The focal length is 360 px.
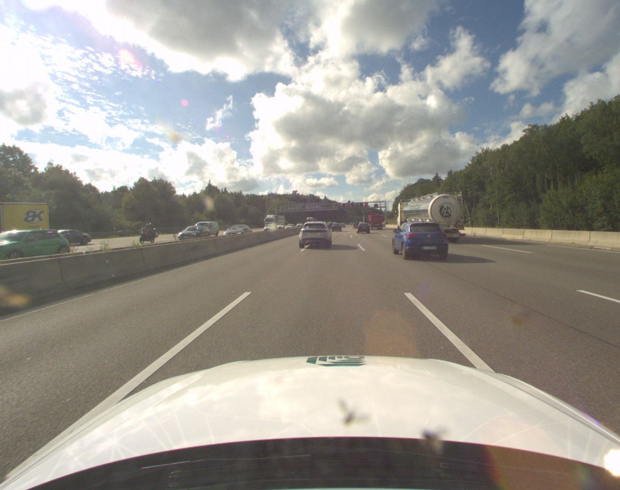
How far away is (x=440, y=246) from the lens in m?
12.6

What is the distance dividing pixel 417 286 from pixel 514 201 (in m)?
64.5

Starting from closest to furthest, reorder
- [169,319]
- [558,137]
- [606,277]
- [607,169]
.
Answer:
[169,319] < [606,277] < [607,169] < [558,137]

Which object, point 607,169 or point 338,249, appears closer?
point 338,249

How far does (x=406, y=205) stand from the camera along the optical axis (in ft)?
118

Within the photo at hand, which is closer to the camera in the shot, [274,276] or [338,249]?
[274,276]

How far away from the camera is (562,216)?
4595 cm

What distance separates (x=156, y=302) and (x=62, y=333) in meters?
1.98

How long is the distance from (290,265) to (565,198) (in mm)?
45292

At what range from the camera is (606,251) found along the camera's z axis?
51.9 ft

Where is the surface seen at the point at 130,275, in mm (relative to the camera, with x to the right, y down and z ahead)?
(-5371, 867, 11170)

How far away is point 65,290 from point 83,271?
3.05ft

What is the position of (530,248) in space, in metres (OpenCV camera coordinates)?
(11.71, 0.16, 18.17)

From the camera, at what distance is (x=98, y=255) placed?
10.1 m

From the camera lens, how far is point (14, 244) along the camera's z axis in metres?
15.3

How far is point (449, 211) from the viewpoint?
23.4 meters

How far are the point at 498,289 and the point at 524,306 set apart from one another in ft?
5.41

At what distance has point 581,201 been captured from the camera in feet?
142

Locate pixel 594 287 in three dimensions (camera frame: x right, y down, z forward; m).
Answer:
(6.41, 0.93, 7.70)

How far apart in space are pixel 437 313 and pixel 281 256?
38.4 ft

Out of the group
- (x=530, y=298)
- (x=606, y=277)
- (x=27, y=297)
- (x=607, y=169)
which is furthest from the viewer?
(x=607, y=169)

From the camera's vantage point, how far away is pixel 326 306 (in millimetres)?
6649
